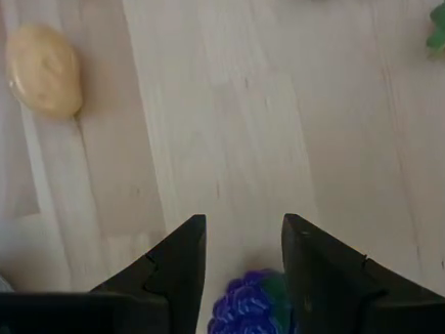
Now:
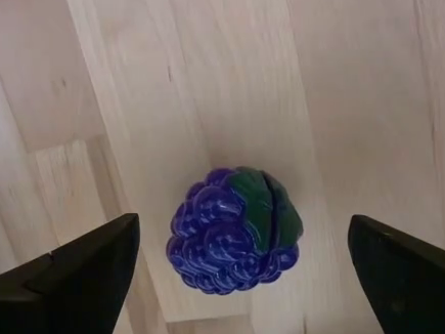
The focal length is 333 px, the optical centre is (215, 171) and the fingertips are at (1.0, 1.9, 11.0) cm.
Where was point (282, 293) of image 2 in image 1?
out of view
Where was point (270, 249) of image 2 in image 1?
out of view
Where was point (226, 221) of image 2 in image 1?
[257, 314]
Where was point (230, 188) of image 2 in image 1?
[260, 287]
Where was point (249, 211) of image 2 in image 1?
[274, 309]
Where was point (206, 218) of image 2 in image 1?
[242, 311]
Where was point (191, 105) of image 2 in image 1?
[233, 216]
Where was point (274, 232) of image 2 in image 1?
[292, 326]
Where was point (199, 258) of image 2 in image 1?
out of view
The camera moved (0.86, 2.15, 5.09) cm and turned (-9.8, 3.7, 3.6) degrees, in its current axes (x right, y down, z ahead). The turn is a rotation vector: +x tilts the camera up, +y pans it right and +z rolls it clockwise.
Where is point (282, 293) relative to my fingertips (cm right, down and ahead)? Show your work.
Match in image 1: out of view, so can't triangulate
Depth by eye ≈ 15.8 cm
Right of the camera = (x - centre x) × depth / focal length = (282 - 215) × 15.8 / 333 = 3.2 cm
Down from the camera = (y - centre y) × depth / focal length = (293 - 171) × 15.8 / 333 = 5.8 cm
From the fingertips = (right, down, depth) - fingertips = (3.2, 5.8, 15.8) - (1.0, 1.9, 11.0) = (2.2, 3.9, 4.8) cm
Is that point where the fingertips would close? no
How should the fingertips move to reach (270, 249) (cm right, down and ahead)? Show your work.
Match in image 1: out of view, so can't triangulate
Depth by eye ≈ 11.1 cm
Right of the camera = (x - centre x) × depth / focal length = (270 - 215) × 11.1 / 333 = 1.8 cm
Down from the camera = (y - centre y) × depth / focal length = (249 - 171) × 11.1 / 333 = 2.6 cm
From the fingertips = (right, down, depth) - fingertips = (1.8, 2.6, 11.1) - (1.0, 1.9, 11.0) = (0.8, 0.7, 0.1) cm
Is that point where the fingertips would close? yes
